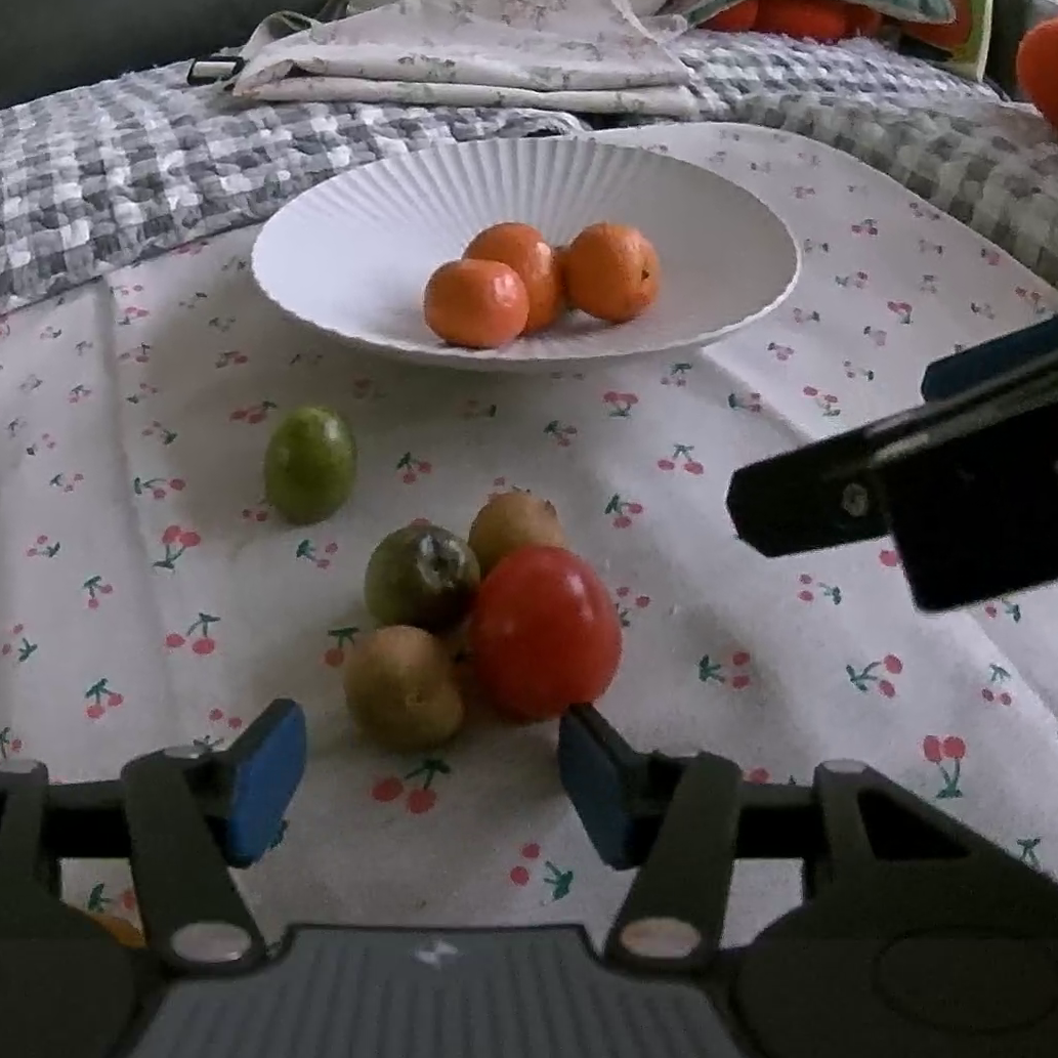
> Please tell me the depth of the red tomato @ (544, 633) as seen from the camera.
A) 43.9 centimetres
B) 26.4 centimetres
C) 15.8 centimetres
C)
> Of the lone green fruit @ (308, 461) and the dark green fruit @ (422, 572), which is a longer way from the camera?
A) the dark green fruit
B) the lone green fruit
B)
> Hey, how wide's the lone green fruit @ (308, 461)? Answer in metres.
0.027 metres.
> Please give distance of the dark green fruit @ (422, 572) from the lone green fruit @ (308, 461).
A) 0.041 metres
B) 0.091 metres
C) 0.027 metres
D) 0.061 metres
D)
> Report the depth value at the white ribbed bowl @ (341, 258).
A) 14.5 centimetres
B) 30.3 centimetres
B)
